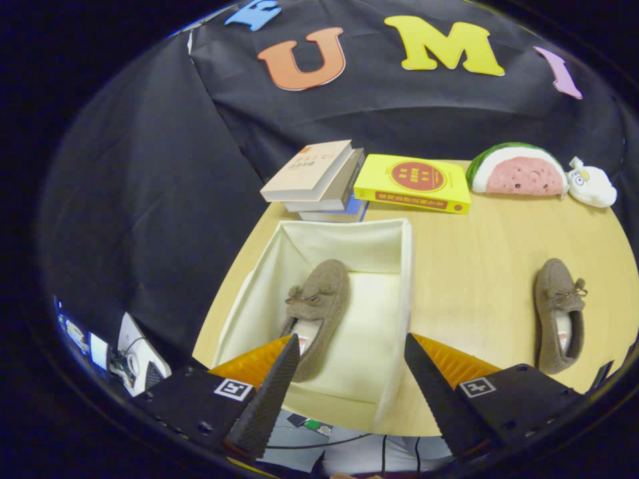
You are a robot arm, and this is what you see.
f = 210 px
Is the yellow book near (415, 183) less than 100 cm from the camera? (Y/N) Y
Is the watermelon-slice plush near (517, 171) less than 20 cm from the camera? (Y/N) N
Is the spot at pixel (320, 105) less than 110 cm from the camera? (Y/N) Y
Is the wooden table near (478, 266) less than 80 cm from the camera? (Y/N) Y
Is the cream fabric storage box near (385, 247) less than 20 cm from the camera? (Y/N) N
